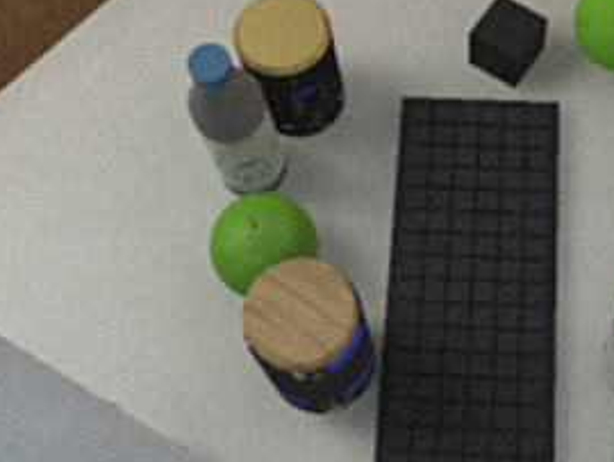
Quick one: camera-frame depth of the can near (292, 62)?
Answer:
Roughly 80.1 centimeters
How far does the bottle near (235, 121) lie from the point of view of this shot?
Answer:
Roughly 77.2 centimeters
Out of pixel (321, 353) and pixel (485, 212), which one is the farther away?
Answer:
Pixel (485, 212)
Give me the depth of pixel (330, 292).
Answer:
Roughly 70.8 centimeters
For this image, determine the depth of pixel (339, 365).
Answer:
Roughly 70.9 centimeters
